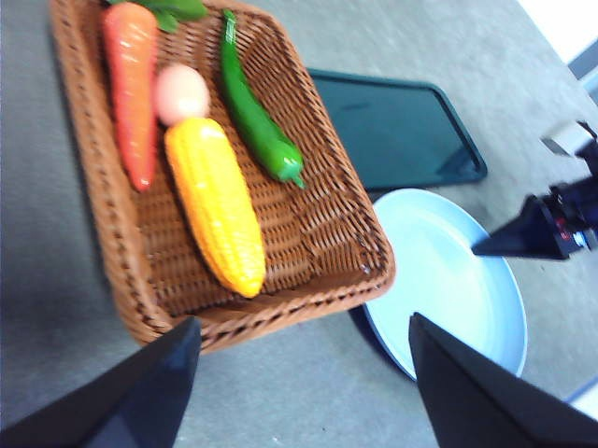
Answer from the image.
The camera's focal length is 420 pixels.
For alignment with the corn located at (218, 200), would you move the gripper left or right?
Left

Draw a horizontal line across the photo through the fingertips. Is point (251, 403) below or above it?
Below

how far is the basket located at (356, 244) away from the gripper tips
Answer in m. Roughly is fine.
Approximately 0.22 m

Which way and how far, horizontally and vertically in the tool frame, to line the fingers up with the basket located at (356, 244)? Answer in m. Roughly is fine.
Right 0.04 m, down 0.06 m

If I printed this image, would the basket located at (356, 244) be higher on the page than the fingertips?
Yes

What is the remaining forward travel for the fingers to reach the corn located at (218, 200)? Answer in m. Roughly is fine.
Approximately 0.17 m

